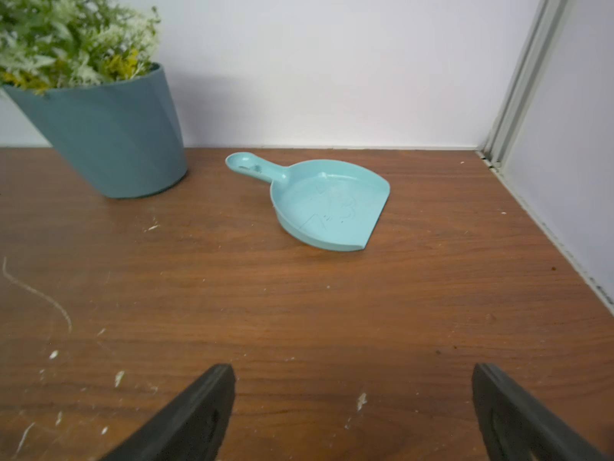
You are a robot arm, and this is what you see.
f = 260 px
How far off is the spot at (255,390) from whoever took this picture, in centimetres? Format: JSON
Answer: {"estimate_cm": 18.1}
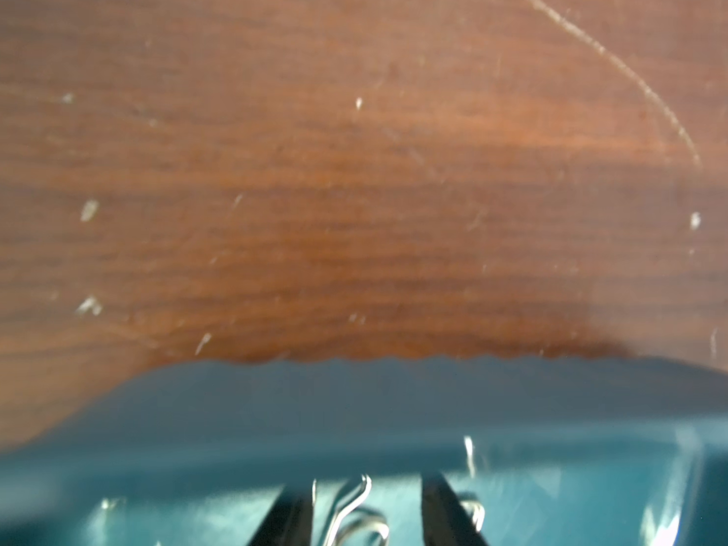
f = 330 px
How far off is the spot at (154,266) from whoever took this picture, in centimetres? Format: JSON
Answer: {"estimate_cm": 8.8}
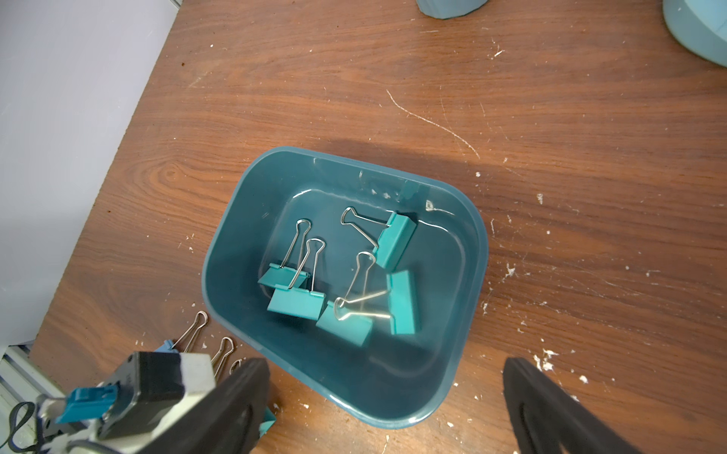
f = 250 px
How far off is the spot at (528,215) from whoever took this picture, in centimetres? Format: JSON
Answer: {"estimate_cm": 22.8}
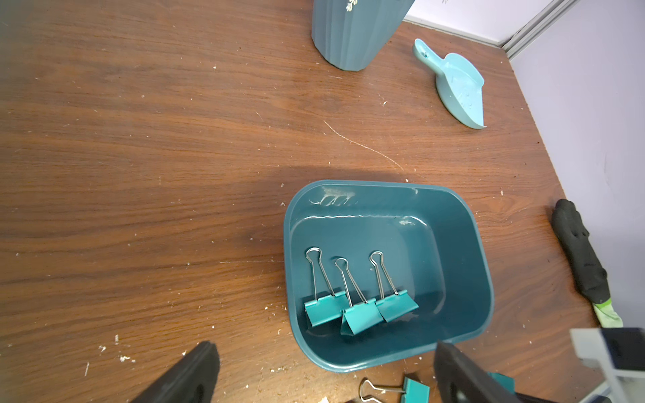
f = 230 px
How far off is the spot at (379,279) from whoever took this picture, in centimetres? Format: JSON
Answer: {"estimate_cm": 29.0}
